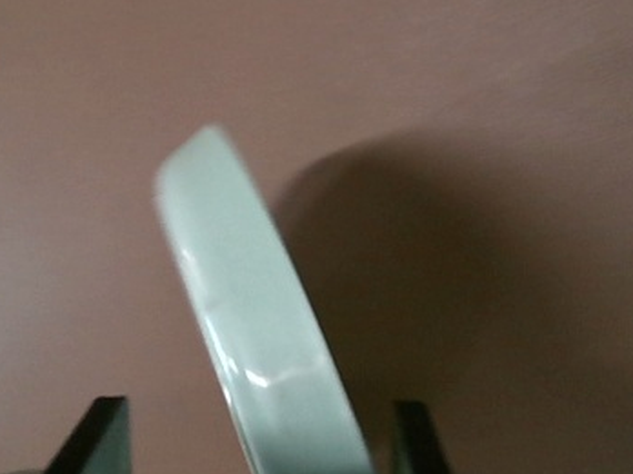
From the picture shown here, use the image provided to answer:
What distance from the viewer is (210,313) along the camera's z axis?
13.9 cm

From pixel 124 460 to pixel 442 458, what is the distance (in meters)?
0.071

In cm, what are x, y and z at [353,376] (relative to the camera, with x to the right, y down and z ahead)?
(1.3, 4.8, 25.1)

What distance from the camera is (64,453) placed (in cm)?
13.4

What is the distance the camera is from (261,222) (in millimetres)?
141

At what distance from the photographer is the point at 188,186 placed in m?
0.145

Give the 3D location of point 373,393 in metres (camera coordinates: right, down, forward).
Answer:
(0.020, 0.054, 0.251)

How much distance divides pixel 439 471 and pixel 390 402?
4.69 inches

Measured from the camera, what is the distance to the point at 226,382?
140mm

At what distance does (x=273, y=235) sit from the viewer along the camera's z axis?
141mm

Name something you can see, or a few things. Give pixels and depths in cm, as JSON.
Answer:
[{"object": "green plate", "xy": [261, 362], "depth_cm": 13.7}]

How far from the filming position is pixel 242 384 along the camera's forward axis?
0.137 metres

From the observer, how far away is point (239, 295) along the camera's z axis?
138 mm
